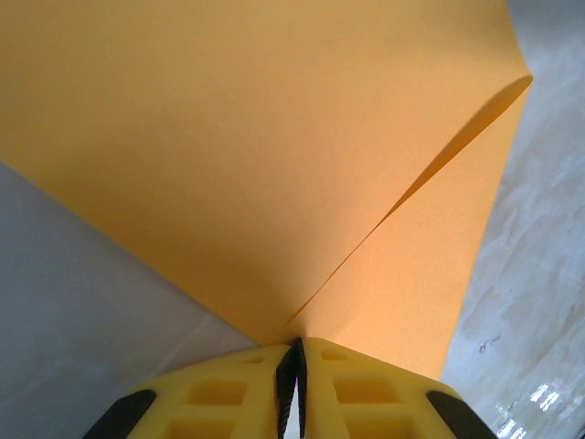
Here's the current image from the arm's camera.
Please report the distance between the fingertips and the orange-yellow paper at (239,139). Give it in centimeters. Number only.
5.8
